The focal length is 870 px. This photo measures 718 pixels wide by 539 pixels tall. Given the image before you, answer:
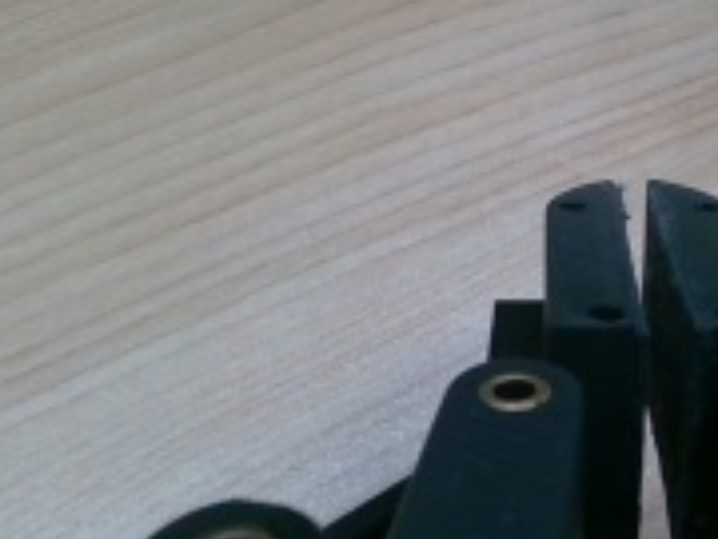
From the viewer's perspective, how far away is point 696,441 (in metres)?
0.078

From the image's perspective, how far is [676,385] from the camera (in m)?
0.083

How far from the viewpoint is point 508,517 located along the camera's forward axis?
6.0 centimetres

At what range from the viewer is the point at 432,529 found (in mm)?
60

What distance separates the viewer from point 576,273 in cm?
8.8

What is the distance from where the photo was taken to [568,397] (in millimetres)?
71

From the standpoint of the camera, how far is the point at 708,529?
0.081m

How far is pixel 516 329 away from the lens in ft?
0.306

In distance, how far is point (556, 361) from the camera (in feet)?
0.264
